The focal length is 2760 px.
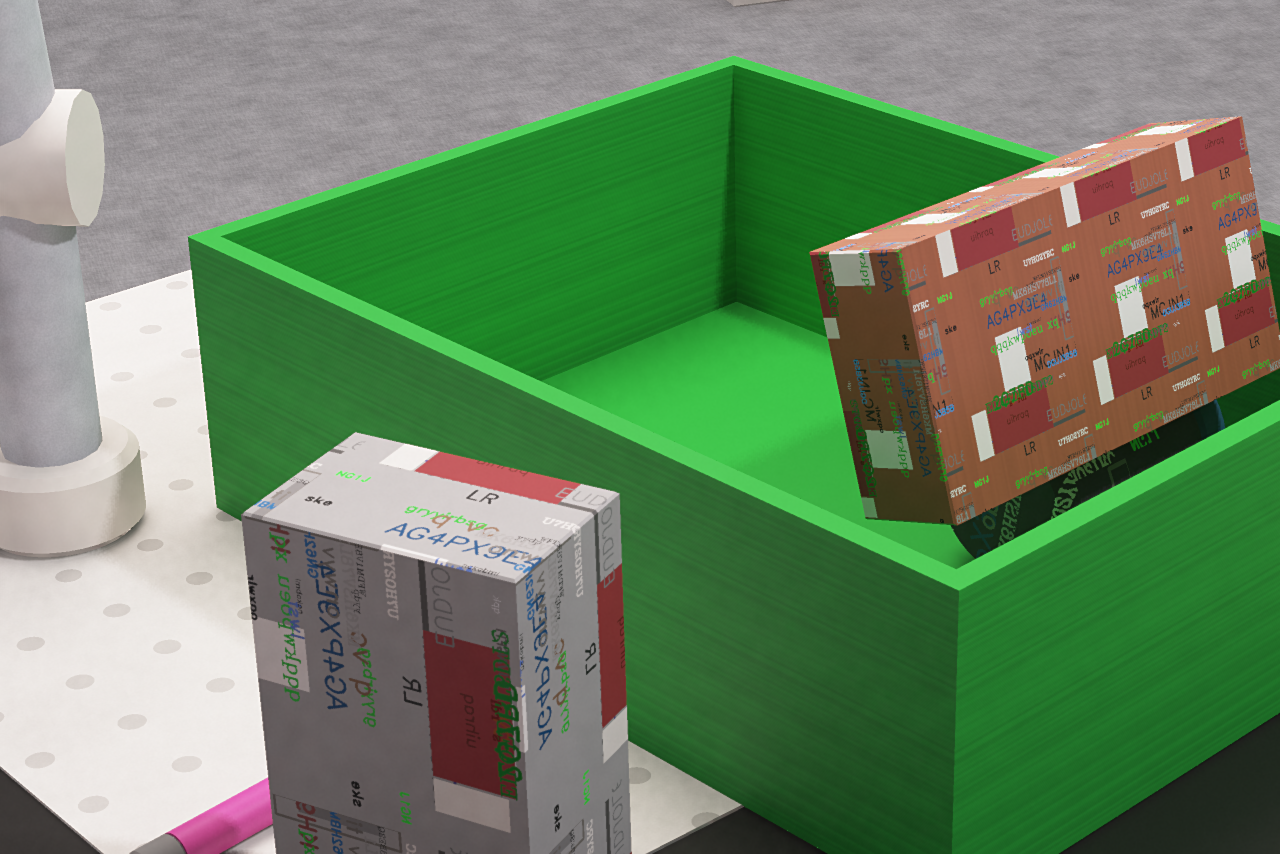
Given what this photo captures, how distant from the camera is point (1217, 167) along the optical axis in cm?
101.1

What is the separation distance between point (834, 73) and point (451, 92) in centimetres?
58.8

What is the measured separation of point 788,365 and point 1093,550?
0.391m

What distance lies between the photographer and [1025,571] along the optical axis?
2.747ft

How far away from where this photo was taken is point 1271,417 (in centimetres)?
91.4

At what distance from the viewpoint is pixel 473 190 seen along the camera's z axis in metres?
1.167

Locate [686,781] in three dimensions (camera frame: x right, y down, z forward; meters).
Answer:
(0.016, 0.121, 0.945)

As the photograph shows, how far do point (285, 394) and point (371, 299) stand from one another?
0.306 ft

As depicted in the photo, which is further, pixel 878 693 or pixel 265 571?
pixel 878 693

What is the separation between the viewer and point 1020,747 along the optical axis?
2.841ft

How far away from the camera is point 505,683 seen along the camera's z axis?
767mm

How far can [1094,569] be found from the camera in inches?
33.99

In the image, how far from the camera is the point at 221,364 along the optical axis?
1096 mm

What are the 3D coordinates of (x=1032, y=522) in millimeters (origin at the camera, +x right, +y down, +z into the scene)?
(146, 36, 1028)

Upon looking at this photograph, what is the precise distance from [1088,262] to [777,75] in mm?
304

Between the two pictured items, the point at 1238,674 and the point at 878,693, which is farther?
the point at 1238,674

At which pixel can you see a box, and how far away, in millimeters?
[1047, 318], 953 millimeters

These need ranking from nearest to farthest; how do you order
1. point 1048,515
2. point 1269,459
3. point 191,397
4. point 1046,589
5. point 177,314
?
point 1046,589 → point 1269,459 → point 1048,515 → point 191,397 → point 177,314
